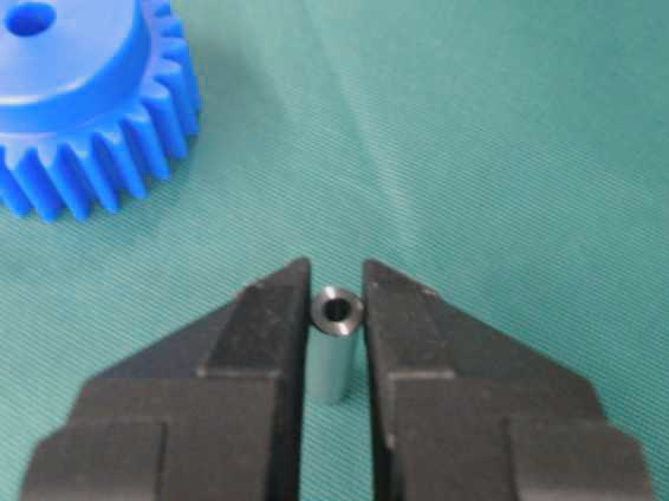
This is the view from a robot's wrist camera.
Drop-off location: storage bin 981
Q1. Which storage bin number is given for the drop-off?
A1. The drop-off is storage bin 981.

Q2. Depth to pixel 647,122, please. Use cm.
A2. 24.6

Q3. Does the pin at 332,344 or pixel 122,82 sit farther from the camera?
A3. pixel 122,82

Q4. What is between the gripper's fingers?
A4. A small metal cylinder

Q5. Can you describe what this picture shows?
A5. A gripper's two dark fingers are around a small, hollow metal cylinder over a green cloth surface, with part of a blue gear in the top left corner.

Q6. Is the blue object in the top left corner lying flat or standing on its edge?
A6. It is lying flat, with its hole facing up.

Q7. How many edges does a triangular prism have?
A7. A triangular prism has nine edges.

